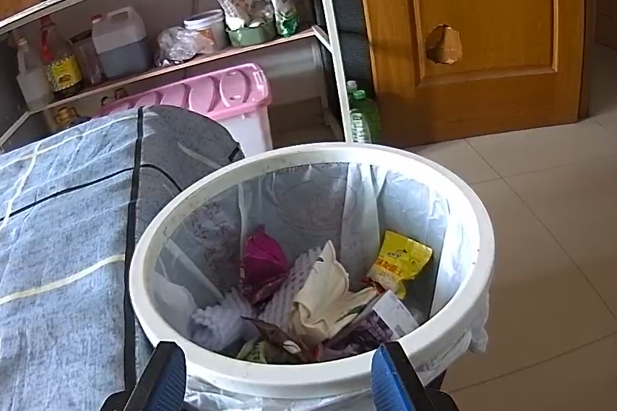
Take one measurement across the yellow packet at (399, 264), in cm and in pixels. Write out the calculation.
True size ≈ 3.8 cm
Edge pixels: (377, 254), (418, 274)
Size in pixels = √((418 - 377)² + (274 - 254)²) = 46 px
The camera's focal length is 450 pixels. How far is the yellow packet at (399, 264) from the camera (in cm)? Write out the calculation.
Distance from the camera = focal length · true size / size in pixels = 450 · 3.8 / 46 = 37.2 cm
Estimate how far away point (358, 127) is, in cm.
120.1
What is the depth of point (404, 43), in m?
1.153
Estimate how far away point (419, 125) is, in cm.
129.5
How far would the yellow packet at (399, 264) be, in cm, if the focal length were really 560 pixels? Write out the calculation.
Distance from the camera = focal length · true size / size in pixels = 560 · 3.8 / 46 = 46.3 cm
